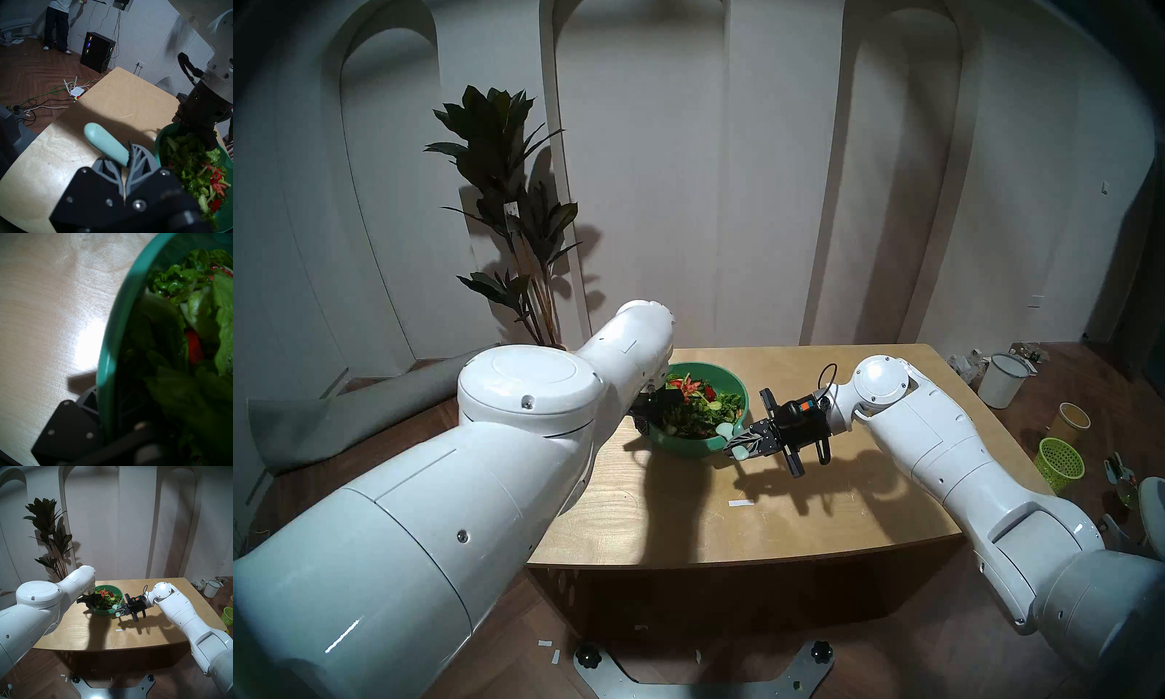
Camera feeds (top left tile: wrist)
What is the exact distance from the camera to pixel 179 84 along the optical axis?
222.6 cm

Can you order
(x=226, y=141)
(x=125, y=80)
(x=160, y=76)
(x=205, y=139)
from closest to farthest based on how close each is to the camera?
(x=205, y=139), (x=125, y=80), (x=226, y=141), (x=160, y=76)

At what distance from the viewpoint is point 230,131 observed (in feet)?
3.132

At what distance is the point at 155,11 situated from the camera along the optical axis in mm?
1589

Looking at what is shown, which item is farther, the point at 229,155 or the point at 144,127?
the point at 229,155

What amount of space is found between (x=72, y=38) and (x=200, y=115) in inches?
112.64

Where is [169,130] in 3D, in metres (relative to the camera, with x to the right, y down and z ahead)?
(0.109, 0.029, 0.226)

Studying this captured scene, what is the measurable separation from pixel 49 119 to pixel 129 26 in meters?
2.011

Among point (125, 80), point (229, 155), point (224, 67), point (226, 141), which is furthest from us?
point (229, 155)

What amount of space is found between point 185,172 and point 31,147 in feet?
0.862

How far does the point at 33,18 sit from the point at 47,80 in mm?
2243

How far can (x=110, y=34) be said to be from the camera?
203.1cm

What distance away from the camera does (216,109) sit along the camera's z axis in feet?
0.520

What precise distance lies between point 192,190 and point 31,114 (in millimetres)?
1279

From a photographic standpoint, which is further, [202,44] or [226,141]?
[202,44]

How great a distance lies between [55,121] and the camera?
0.743ft

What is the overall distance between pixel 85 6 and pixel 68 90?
5.882 feet

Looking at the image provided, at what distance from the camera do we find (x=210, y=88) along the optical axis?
0.504ft

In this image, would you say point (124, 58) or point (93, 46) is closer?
point (93, 46)

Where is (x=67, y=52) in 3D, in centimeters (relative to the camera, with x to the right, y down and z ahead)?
(-98.8, -126.5, 215.5)

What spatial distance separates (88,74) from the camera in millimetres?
1912

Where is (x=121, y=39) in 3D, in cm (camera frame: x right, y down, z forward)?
(8.0, -145.4, 203.8)

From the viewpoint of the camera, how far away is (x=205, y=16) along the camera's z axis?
0.355 ft
